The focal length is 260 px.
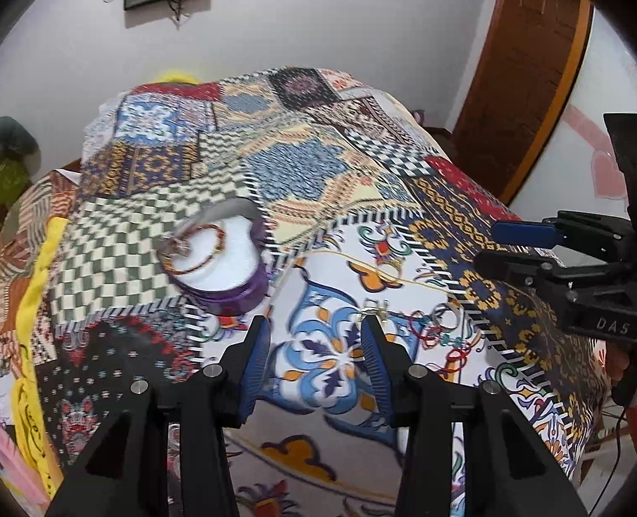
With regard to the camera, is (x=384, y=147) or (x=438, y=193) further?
(x=384, y=147)

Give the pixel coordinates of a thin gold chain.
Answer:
(381,262)

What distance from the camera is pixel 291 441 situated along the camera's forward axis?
10.4cm

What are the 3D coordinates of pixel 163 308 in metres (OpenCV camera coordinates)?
(-0.134, 0.044, 0.188)

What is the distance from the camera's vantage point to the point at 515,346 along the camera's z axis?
13.3 cm

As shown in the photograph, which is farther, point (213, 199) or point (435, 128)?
point (435, 128)

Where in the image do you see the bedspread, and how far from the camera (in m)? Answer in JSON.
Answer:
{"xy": [460, 206], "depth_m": 0.281}

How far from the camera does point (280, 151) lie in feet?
1.055

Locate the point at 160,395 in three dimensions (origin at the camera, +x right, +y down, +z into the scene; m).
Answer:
(-0.053, 0.046, 0.064)

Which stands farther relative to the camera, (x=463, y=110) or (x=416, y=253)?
(x=463, y=110)

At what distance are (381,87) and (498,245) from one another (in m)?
1.583

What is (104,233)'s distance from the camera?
8.13 inches

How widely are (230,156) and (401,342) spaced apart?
1.114 ft

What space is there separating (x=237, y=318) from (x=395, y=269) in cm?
12.6

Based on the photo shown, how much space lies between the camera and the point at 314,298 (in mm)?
168

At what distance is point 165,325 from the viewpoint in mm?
179

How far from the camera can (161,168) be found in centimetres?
32.5

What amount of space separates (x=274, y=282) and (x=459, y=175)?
0.319 m

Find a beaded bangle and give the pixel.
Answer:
(200, 252)

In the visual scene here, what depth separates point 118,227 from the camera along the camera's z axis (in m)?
0.215
